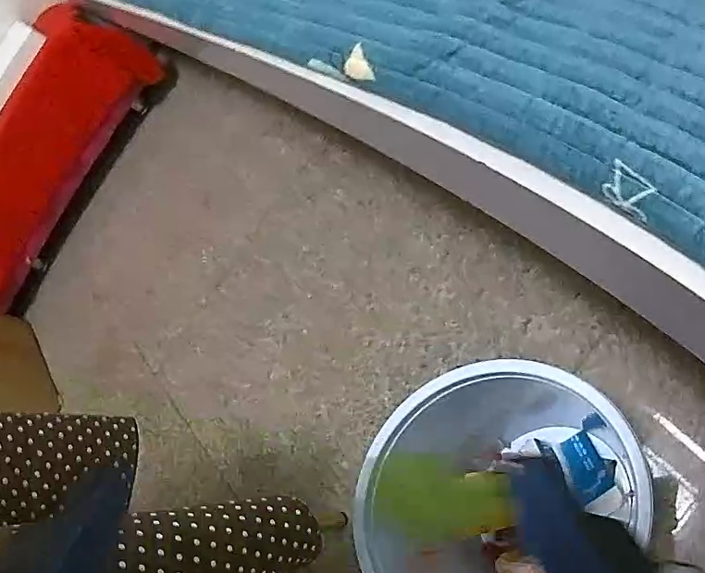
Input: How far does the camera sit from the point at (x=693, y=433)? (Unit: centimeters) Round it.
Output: Around 55 cm
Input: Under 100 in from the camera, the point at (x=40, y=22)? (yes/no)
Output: Yes
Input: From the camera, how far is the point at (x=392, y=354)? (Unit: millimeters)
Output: Around 791 mm
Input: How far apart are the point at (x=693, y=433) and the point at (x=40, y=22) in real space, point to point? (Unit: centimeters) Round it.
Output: Around 153 cm
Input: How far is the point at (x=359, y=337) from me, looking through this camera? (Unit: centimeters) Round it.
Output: Around 83 cm
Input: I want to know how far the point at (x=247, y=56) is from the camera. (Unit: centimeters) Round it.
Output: Around 54 cm
